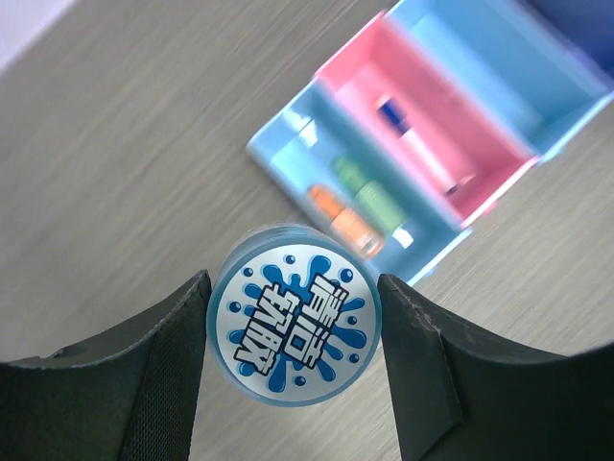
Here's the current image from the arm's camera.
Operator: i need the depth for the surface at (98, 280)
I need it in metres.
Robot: 0.368 m
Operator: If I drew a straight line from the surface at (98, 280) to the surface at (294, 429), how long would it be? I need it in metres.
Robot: 0.237 m
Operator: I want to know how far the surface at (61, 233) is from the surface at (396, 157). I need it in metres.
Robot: 0.330 m
